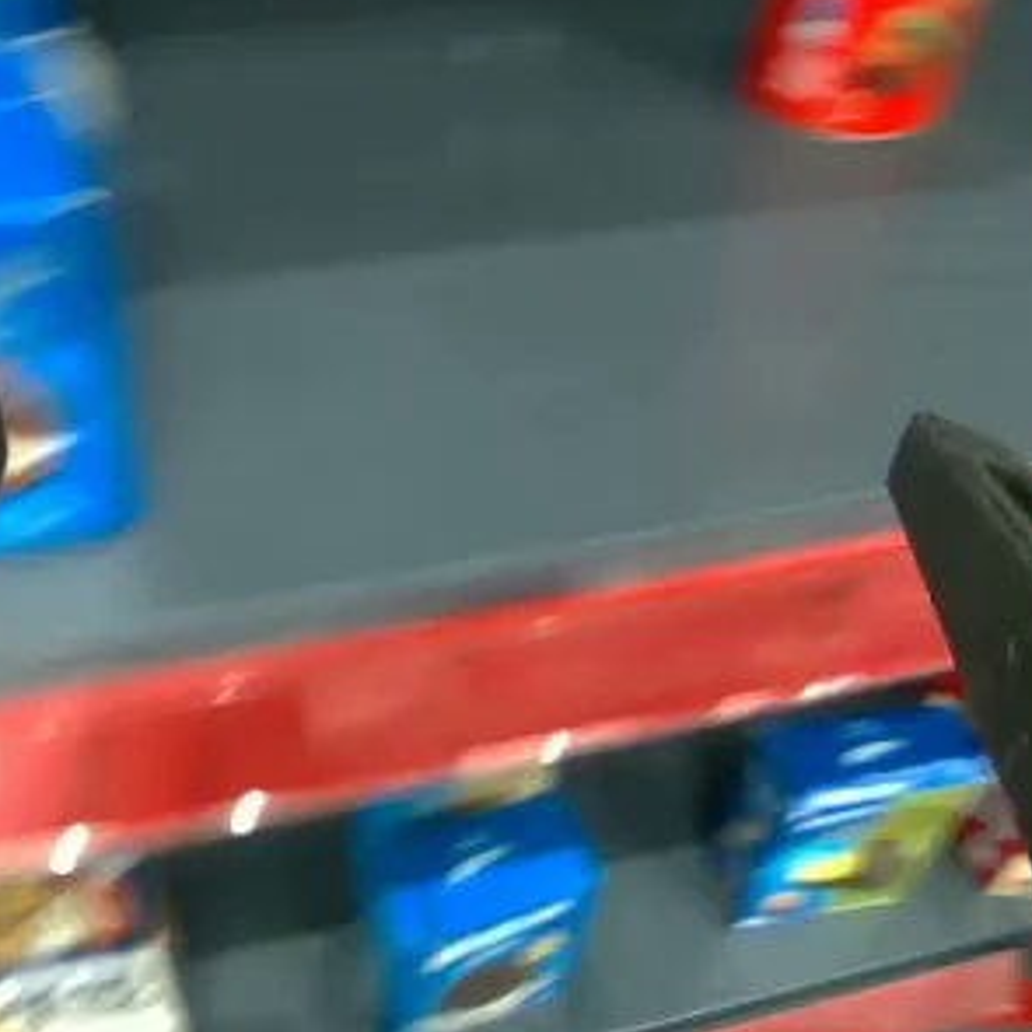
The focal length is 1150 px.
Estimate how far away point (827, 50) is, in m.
0.38
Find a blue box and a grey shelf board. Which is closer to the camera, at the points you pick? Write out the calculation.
Blue box: at (858, 785), depth: about 56.0 cm
Grey shelf board: at (554, 320), depth: about 33.0 cm
Comparison: 33.0 < 56.0
Answer: grey shelf board
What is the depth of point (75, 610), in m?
0.26
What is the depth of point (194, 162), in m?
0.38
